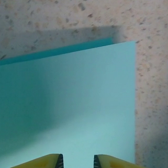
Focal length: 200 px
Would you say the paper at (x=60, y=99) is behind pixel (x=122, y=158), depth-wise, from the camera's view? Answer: No
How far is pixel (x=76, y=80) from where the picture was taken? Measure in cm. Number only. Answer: 12.5
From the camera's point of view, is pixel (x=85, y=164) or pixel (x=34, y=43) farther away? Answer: pixel (x=85, y=164)
